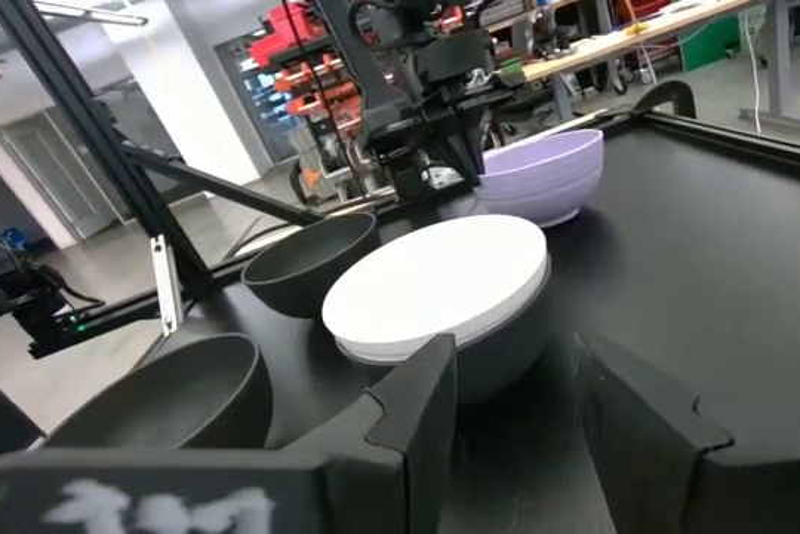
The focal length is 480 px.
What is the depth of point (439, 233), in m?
0.362
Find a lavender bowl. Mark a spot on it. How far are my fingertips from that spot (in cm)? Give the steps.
Where the fingertips would meet: pixel (516, 352), depth ~ 10.9 cm
Lavender bowl: pixel (542, 175), depth ~ 46.5 cm
Ahead = object depth - fingertip depth = 46.5 - 10.9 = 35.6 cm
Right of the fingertips ~ 6.1 cm
Down from the fingertips ~ -11.1 cm
Distance = sqrt(ahead**2 + right**2 + down**2) = sqrt(35.6**2 + 6.1**2 + (-11.1)**2) = 37.8 cm
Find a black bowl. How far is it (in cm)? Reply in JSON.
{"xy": [497, 356], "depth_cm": 26.4}
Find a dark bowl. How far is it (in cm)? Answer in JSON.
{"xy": [302, 254], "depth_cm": 57.3}
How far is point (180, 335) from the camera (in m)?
0.643
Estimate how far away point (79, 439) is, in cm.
33.0
